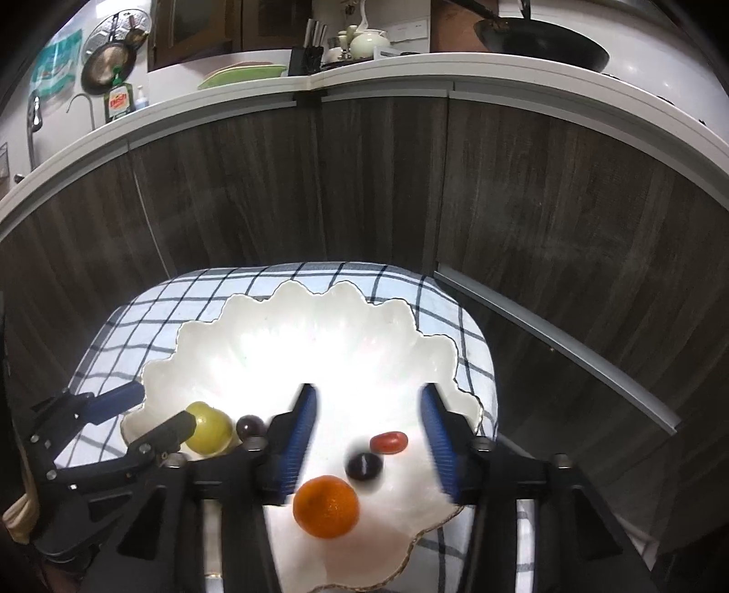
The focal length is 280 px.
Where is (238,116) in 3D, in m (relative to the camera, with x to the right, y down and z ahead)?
(-0.280, -0.426, 0.445)

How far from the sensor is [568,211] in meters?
0.29

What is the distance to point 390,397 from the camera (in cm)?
24.2

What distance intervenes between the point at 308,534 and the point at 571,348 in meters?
0.44

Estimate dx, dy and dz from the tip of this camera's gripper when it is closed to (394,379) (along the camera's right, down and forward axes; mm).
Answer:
(22, 22, 116)

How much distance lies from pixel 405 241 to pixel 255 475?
543 millimetres

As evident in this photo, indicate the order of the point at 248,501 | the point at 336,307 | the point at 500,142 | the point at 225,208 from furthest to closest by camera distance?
the point at 225,208 → the point at 500,142 → the point at 336,307 → the point at 248,501

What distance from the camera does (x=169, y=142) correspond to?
374mm

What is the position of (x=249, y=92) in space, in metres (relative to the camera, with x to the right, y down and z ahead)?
(-0.249, -0.465, 0.412)

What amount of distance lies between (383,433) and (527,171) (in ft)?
1.22

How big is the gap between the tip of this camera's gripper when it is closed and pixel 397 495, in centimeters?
10.5

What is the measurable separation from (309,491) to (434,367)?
0.13 m

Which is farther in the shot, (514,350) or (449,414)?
(514,350)

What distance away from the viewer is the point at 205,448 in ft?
0.59

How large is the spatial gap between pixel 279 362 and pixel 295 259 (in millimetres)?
535

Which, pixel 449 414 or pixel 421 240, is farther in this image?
pixel 421 240

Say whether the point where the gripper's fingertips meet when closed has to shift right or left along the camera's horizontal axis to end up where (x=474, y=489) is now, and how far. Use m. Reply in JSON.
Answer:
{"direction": "right", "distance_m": 0.027}

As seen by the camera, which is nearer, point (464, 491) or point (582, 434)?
point (464, 491)

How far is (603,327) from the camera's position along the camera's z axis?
0.31 meters

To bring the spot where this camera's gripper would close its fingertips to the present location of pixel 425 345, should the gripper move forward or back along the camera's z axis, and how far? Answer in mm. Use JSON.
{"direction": "forward", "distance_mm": 102}

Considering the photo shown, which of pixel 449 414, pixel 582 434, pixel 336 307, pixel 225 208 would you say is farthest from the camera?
pixel 225 208

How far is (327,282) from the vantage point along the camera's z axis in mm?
391

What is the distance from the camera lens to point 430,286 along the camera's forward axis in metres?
0.38

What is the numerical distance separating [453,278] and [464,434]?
0.45 meters

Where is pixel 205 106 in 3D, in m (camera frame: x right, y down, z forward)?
(-0.325, -0.415, 0.372)

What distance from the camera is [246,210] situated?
23.13 inches

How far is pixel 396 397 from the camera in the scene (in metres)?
0.24
